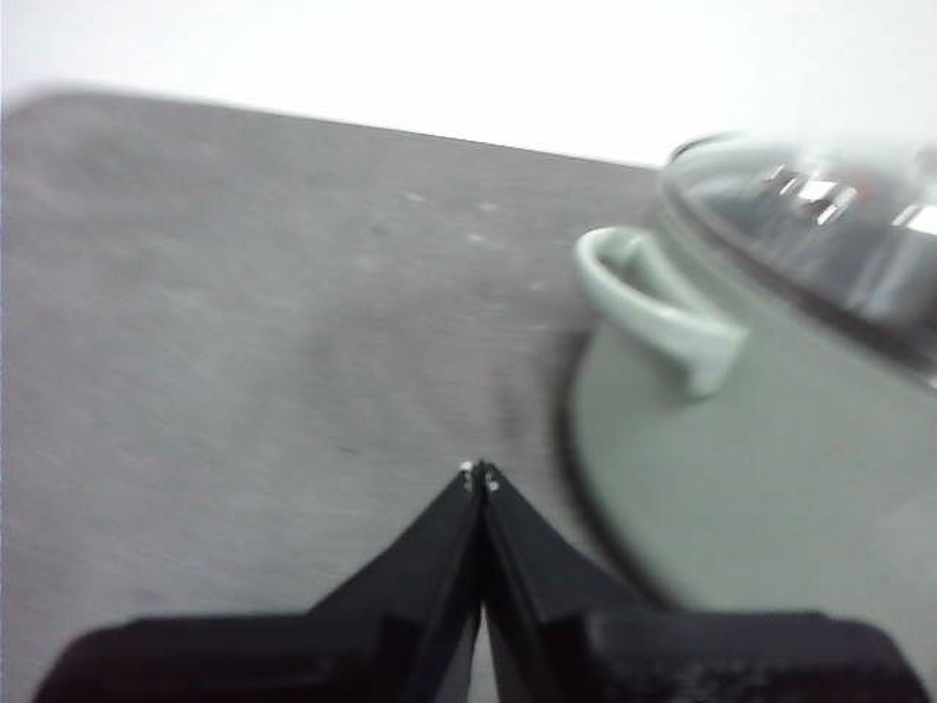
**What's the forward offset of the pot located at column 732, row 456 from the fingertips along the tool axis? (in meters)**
0.073 meters

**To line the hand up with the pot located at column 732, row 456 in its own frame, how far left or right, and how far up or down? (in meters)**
Right: 0.081 meters / down: 0.034 meters

